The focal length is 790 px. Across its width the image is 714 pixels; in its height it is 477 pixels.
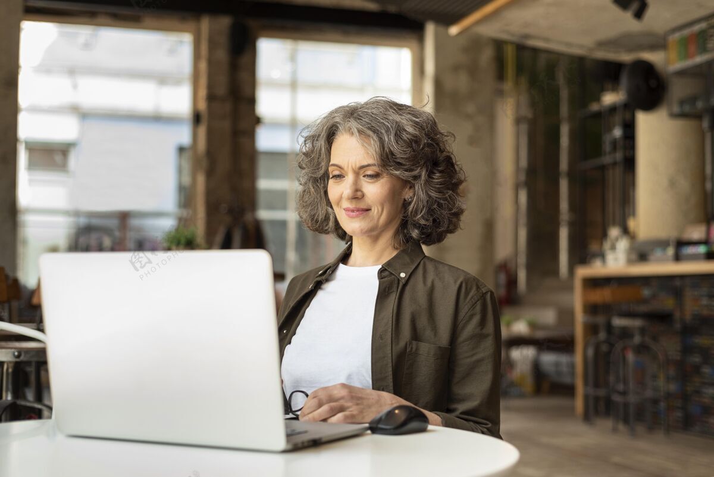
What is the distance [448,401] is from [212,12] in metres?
6.95

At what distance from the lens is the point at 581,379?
638 centimetres

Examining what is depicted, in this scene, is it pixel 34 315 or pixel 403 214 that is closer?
pixel 403 214

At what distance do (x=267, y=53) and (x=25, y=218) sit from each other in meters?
3.11

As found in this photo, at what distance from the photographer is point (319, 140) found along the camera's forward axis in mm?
1784

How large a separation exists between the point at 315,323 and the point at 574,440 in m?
4.09

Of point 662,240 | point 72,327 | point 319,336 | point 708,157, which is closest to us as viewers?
point 72,327

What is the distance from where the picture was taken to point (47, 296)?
3.36ft

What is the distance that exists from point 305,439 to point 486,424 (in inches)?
19.6

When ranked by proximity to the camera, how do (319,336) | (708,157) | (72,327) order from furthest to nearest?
(708,157)
(319,336)
(72,327)

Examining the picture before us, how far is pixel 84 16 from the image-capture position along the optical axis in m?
7.57

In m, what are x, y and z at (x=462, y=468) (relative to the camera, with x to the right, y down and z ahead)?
(0.12, 0.25, 0.88)

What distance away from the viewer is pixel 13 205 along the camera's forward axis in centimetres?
652

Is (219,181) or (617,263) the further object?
(219,181)

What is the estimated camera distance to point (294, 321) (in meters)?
1.67

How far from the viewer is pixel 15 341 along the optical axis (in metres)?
2.26

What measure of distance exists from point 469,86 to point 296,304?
250 inches

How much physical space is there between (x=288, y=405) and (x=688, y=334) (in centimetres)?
476

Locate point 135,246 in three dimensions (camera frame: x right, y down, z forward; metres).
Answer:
(-2.34, 0.09, 8.38)

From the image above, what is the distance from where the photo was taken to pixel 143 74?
872cm

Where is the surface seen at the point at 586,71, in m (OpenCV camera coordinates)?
(3.09, -2.25, 10.66)

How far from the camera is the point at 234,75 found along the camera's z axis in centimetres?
789
